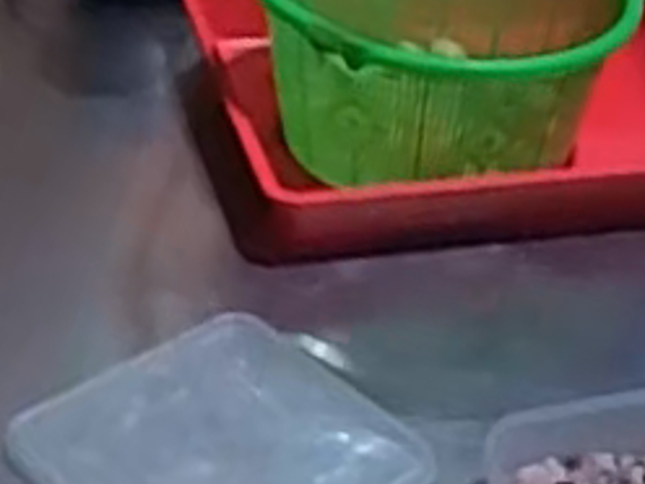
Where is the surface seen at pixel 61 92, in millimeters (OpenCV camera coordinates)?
(-192, -110, 1166)

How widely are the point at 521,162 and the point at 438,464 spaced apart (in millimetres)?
267

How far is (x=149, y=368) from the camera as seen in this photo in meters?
0.88

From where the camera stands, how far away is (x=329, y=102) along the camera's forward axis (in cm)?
101.8

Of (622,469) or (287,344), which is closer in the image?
(622,469)

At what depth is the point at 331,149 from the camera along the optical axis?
1074mm

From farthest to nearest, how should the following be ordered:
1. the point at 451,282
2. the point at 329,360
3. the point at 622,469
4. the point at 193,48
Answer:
the point at 193,48 > the point at 451,282 > the point at 329,360 > the point at 622,469

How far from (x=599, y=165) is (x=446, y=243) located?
0.13m

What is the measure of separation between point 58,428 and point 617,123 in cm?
43.7

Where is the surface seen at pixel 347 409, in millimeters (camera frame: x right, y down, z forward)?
(14, 93, 869)

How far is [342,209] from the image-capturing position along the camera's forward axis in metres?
1.01

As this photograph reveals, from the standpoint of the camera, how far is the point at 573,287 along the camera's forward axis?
1.01 meters

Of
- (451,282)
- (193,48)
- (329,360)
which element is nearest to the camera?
(329,360)

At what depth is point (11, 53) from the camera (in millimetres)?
1211

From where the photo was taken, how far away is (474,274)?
1021mm

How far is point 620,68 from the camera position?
1.03 m

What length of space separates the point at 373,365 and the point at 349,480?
8.9cm

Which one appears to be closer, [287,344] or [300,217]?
[287,344]

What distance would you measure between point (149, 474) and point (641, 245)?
1.232ft

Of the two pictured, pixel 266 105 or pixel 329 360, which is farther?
pixel 266 105

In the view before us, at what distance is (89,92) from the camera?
1168 mm

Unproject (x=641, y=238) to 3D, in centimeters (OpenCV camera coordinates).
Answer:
(20.9, -0.3, 102.5)

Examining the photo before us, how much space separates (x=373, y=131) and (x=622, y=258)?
0.19 m
